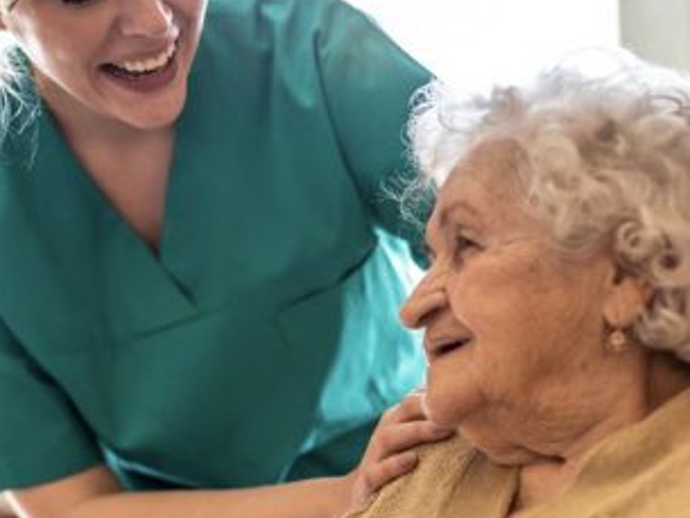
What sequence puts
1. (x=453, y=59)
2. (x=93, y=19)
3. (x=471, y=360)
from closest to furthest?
(x=471, y=360)
(x=93, y=19)
(x=453, y=59)

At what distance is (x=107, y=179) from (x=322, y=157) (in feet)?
0.77

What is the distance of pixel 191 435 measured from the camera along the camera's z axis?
80.3 inches

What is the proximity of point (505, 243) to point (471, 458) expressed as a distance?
0.66 feet

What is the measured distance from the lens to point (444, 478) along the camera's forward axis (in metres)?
1.64

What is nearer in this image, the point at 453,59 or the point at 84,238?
the point at 84,238

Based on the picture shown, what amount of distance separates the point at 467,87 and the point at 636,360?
289 millimetres

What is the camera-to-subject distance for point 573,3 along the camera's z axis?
9.85 ft

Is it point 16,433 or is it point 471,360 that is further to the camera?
point 16,433

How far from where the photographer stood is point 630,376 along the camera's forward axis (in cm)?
153

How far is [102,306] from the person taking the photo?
2.09 meters

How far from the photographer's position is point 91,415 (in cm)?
206

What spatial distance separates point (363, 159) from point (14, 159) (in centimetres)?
35

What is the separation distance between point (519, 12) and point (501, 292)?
1522 mm

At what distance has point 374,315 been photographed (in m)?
2.10

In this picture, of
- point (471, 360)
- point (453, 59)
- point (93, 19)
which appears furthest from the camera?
point (453, 59)

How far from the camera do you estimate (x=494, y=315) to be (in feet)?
4.98

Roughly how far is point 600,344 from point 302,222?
58cm

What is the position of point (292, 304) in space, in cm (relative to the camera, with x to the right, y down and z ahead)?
(-5, 4, 205)

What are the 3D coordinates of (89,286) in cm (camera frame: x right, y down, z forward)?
(-26, 3, 208)

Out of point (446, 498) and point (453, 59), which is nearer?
point (446, 498)

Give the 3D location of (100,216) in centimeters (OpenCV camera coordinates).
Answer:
(-25, -4, 210)

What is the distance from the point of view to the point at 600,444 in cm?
149
